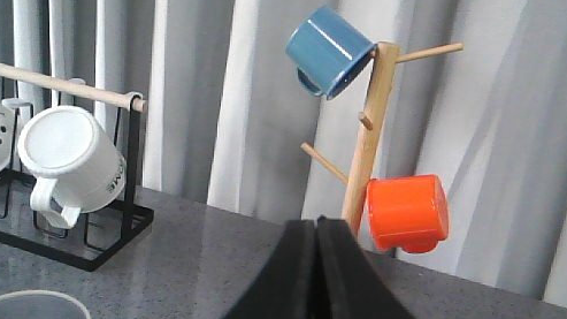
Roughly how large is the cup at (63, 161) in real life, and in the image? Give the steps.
Real span ≈ 11.4 cm
Opposite edges: (34, 118), (95, 210)
Span in the image = √((95 - 34)² + (210 - 118)²) = 110 px
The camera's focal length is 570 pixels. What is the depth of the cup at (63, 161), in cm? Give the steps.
Depth = focal length · real span / span in the image = 570 · 11.4 / 110 = 59.1 cm
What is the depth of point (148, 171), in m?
0.80
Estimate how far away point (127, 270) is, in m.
0.62
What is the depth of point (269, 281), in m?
0.09
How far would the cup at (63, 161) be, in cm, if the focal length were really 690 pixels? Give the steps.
Depth = focal length · real span / span in the image = 690 · 11.4 / 110 = 71.5 cm
